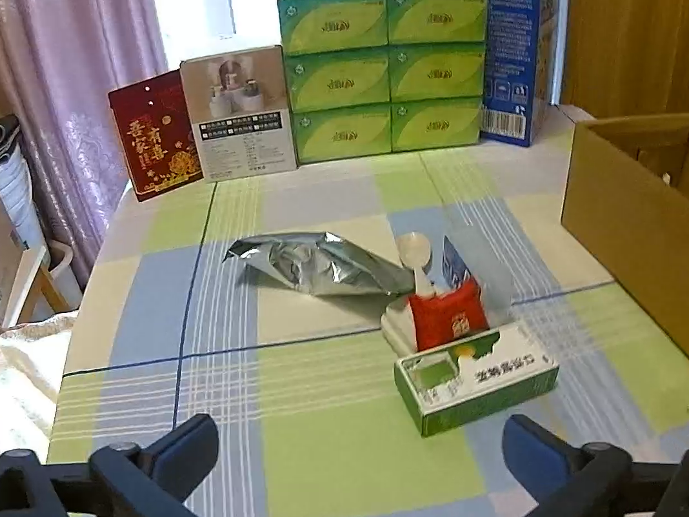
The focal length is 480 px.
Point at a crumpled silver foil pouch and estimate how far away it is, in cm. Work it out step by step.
Location: (320, 266)
Opposite edges: (319, 232), (319, 297)
Size in the image = 297 - 232 = 65 px
Physical size ≈ 6.1 cm
Depth = focal length * physical size / size in the image = 480 * 6.1 / 65 = 45.0 cm
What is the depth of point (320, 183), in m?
0.615
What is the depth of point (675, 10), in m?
0.686
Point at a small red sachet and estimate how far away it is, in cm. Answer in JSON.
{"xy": [448, 318], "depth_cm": 36.1}
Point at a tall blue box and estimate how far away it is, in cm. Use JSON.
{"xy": [515, 47], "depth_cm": 57.2}
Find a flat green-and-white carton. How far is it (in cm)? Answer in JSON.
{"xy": [475, 377], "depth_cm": 34.0}
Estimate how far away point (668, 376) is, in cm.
35.6
